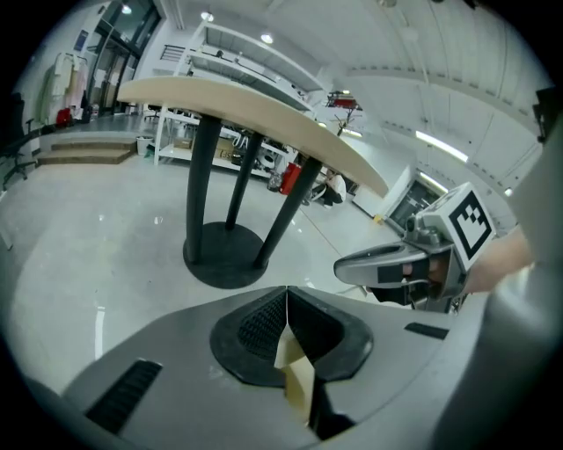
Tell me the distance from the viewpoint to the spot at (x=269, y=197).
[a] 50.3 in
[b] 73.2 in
b
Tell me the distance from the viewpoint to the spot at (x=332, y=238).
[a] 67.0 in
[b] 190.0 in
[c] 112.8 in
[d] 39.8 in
a
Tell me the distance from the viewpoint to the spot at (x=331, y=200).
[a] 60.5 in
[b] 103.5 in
b
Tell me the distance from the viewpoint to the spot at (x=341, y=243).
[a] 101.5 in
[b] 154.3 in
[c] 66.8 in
c
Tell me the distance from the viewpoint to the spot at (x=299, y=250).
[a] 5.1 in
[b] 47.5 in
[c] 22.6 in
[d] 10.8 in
b
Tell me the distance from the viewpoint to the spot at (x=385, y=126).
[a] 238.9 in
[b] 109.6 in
b
